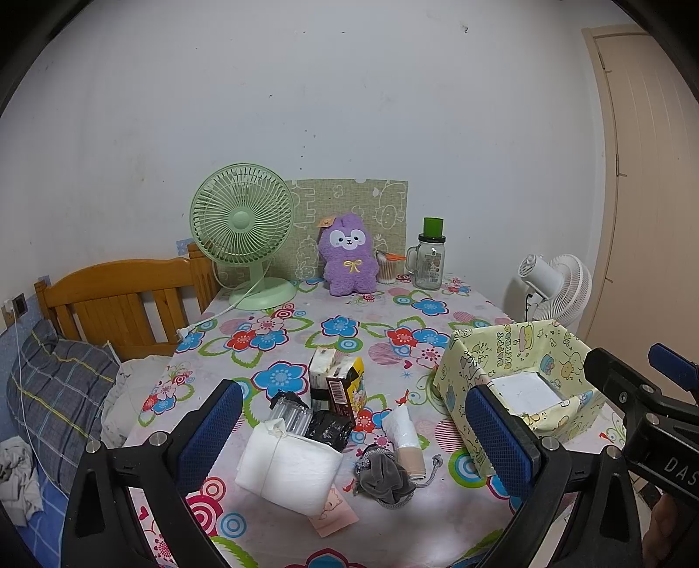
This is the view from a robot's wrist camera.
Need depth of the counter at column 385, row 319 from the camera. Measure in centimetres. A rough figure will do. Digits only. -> 55
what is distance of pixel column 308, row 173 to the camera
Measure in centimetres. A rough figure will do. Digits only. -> 66
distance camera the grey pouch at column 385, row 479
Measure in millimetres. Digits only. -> 193
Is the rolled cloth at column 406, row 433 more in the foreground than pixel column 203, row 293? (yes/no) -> Yes
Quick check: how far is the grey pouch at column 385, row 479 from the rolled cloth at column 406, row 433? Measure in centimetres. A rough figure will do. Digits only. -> 8
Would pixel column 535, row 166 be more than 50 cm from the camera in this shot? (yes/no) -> Yes
